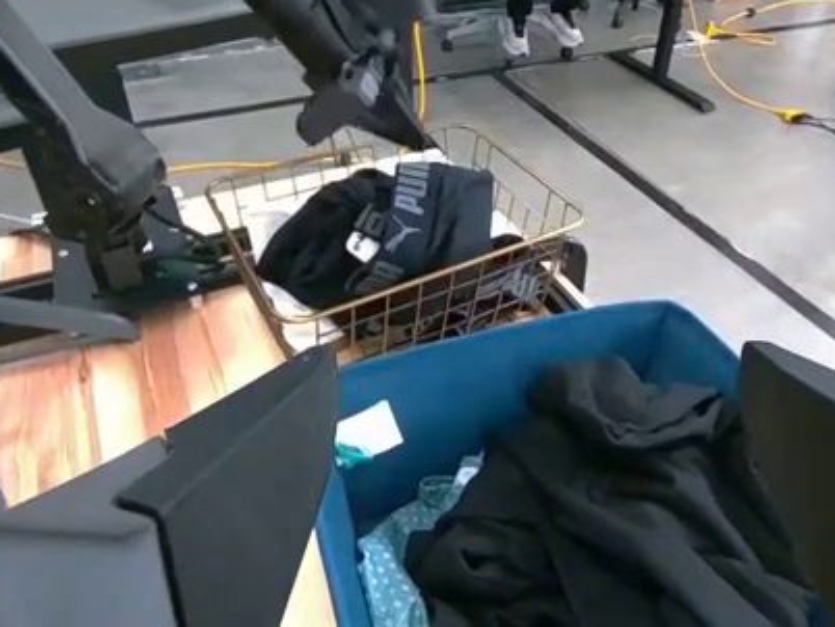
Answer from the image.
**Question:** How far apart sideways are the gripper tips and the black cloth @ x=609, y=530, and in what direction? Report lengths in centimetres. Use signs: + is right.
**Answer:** 5.4

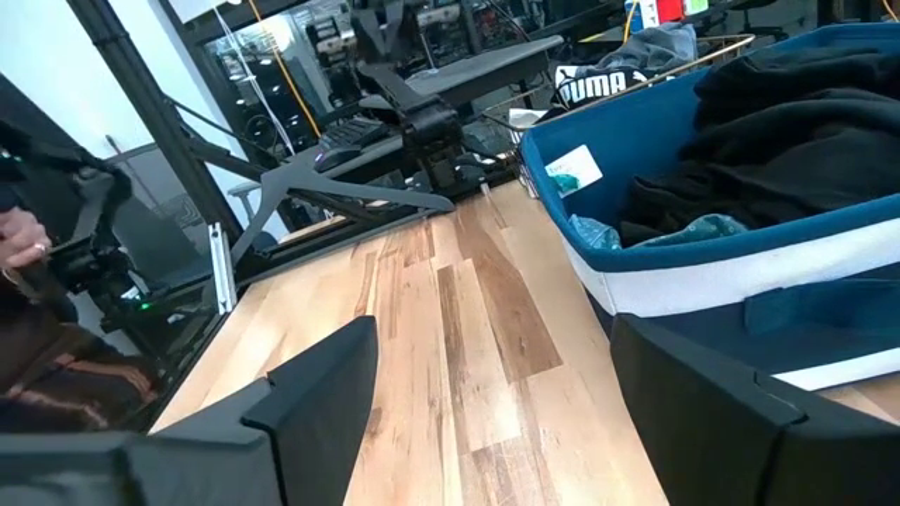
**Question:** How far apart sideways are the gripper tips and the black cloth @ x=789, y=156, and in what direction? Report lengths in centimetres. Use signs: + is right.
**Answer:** 16.4

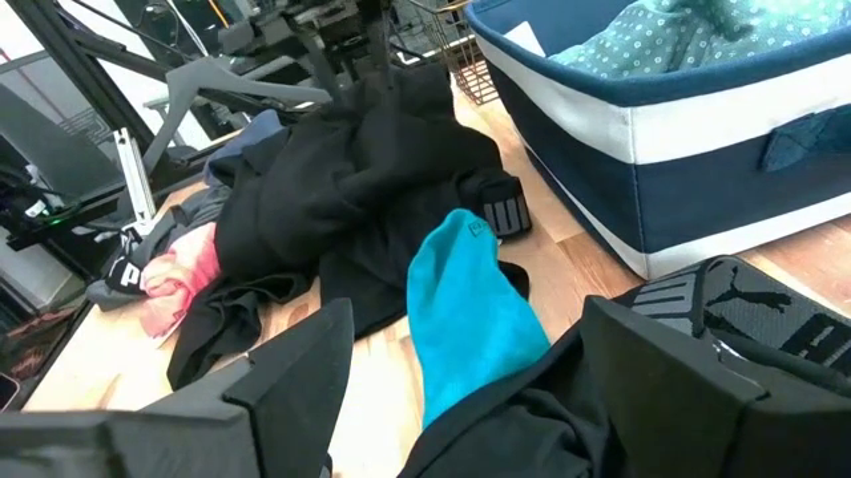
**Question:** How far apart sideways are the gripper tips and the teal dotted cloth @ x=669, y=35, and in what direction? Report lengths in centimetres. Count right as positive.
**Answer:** 12.6

